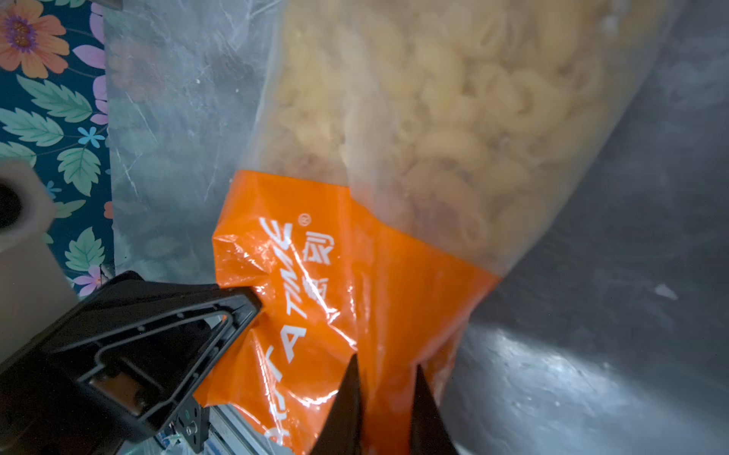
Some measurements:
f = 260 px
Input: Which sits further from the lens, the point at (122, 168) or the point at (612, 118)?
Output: point at (122, 168)
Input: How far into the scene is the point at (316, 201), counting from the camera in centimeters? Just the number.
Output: 12.6
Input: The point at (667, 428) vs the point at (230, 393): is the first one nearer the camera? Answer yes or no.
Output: Yes.
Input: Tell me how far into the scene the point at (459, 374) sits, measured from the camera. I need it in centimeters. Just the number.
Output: 13.5
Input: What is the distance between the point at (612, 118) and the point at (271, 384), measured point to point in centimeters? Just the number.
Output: 18.4
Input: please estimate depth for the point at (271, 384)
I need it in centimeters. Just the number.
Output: 12.9
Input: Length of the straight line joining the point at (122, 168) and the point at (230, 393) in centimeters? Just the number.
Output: 43.5
